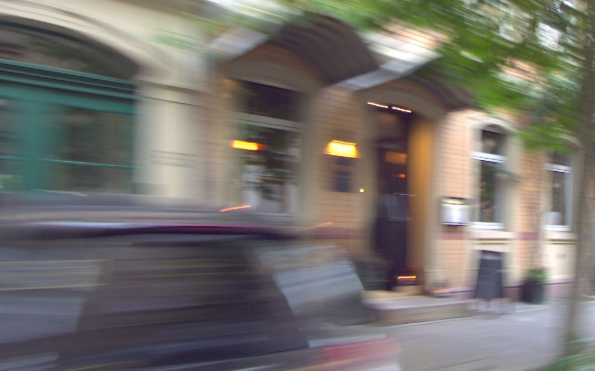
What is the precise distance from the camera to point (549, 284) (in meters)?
9.89

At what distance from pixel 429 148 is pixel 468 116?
986 millimetres

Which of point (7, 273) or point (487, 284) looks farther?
point (487, 284)

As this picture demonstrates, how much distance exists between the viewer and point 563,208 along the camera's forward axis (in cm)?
1101

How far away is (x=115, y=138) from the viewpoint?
7514 mm

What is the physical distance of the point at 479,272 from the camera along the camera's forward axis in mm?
8139

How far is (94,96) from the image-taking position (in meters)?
6.17

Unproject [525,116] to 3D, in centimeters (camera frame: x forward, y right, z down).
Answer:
(981, 424, -125)

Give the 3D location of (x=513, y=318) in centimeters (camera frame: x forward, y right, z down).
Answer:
(759, 318, 188)

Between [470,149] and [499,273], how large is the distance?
2162 millimetres

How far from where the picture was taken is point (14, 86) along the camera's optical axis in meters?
5.82

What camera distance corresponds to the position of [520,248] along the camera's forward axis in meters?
9.64

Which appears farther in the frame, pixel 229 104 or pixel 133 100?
pixel 229 104

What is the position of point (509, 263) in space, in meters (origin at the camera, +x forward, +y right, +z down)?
(7.98, 3.25, 1.14)

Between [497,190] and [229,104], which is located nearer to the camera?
[229,104]

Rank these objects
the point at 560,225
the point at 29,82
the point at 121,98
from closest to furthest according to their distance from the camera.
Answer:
the point at 29,82 → the point at 121,98 → the point at 560,225

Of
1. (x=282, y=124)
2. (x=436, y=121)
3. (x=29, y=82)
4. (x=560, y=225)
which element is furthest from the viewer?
(x=560, y=225)

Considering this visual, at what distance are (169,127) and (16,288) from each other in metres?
4.81

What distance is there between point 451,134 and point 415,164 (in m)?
0.75

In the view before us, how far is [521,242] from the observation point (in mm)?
9650

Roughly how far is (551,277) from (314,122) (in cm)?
522

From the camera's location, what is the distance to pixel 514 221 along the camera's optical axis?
9.58 metres

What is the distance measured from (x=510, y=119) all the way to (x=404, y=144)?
3.25m
